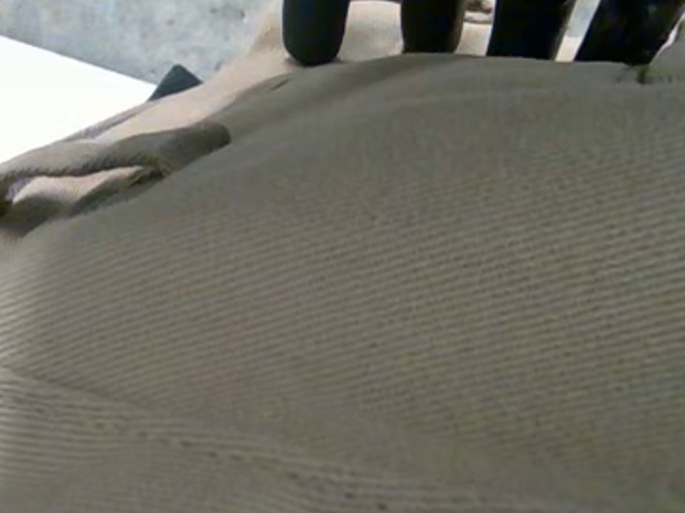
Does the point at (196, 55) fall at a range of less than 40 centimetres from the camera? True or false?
False.
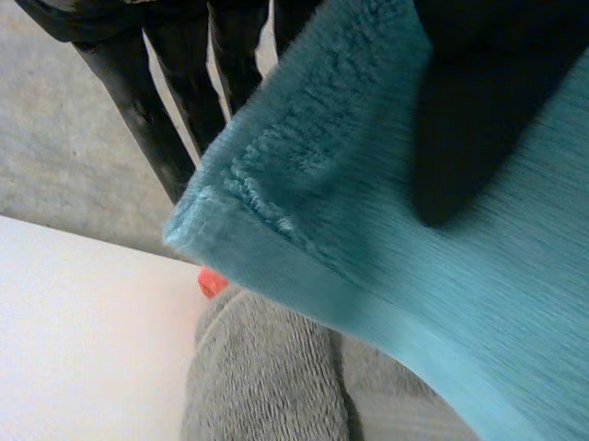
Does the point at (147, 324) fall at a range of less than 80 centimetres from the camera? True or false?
True.
